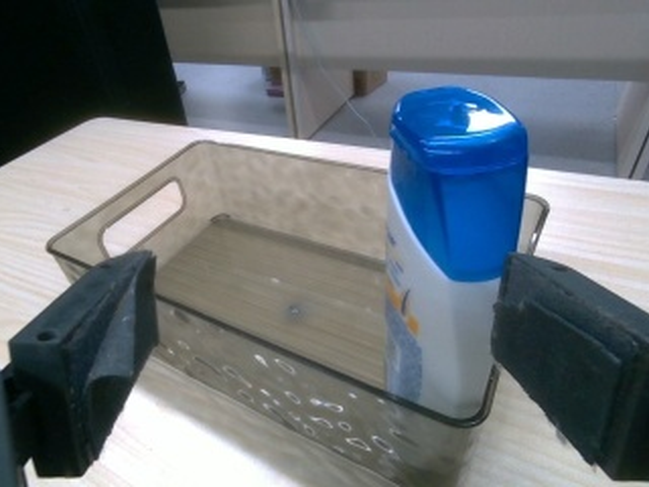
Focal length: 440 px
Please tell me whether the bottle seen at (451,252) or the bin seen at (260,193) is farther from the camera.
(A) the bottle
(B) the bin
B
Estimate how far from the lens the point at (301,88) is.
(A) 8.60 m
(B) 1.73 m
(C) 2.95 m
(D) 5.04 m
B
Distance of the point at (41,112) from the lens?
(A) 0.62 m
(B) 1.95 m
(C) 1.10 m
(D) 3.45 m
C
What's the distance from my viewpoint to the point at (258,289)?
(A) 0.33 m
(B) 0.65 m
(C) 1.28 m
A
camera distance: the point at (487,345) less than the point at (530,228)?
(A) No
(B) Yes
B
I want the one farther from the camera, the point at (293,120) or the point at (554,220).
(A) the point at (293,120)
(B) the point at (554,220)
A
